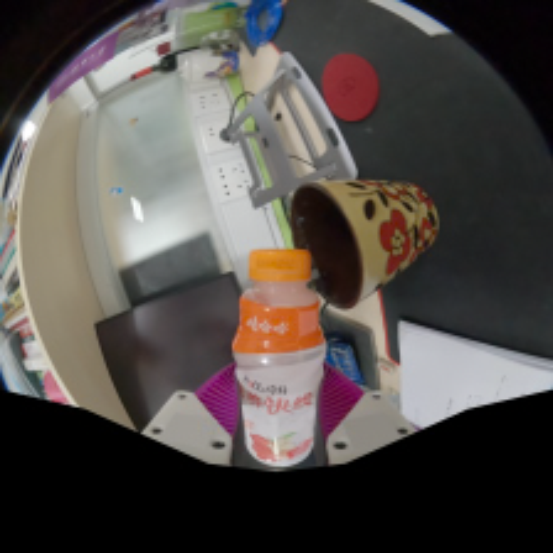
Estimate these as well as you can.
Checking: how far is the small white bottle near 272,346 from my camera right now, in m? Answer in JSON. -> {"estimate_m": 0.097}
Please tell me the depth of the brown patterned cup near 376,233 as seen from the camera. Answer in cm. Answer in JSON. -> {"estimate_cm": 10.5}
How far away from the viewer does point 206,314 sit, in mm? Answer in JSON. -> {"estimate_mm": 358}
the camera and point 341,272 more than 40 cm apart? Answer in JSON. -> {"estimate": false}
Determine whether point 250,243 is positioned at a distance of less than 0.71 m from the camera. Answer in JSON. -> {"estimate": true}
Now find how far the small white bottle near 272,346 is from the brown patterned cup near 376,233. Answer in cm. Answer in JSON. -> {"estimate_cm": 7.9}
